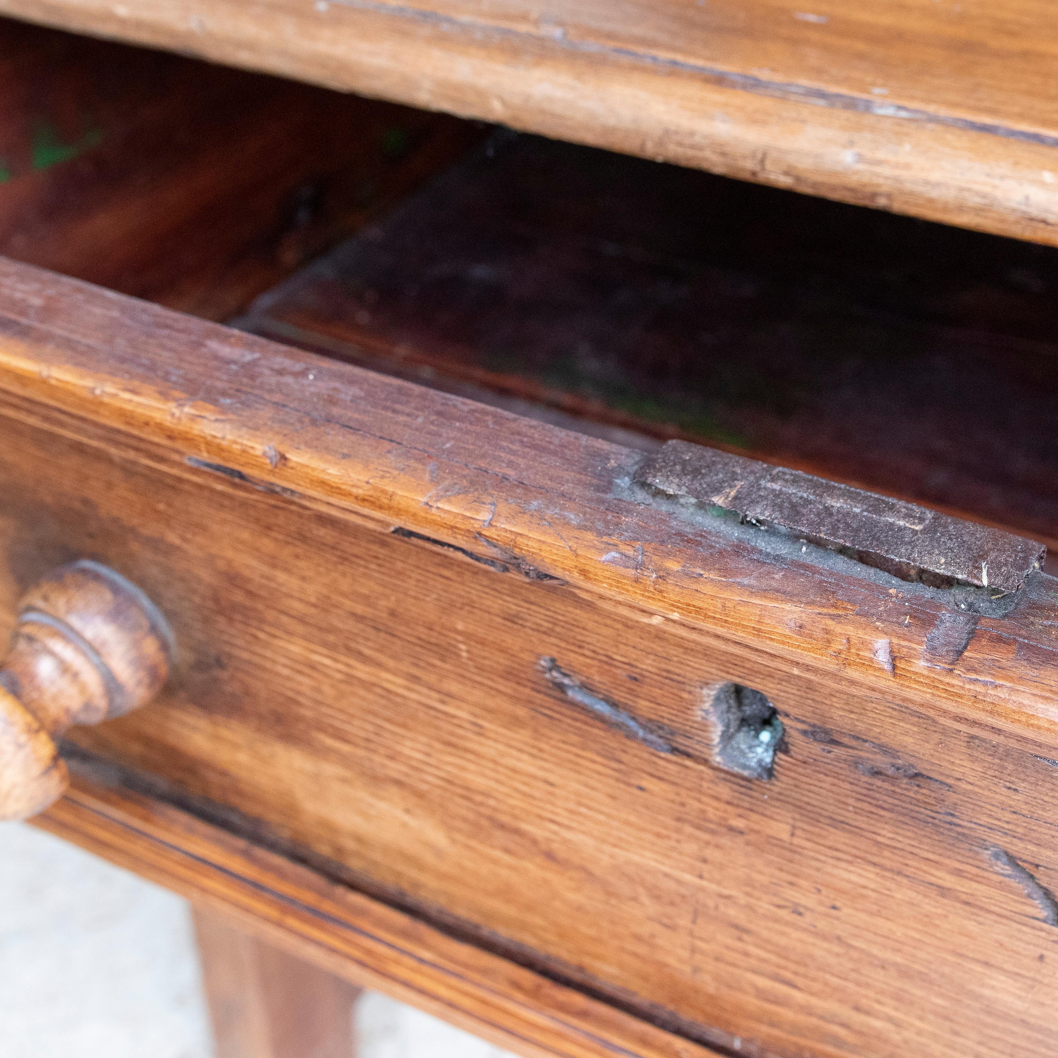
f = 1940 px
The iron hardware on drawer @ (848, 518), length end to end? A rough figure will do. Roughly 0.07 m.
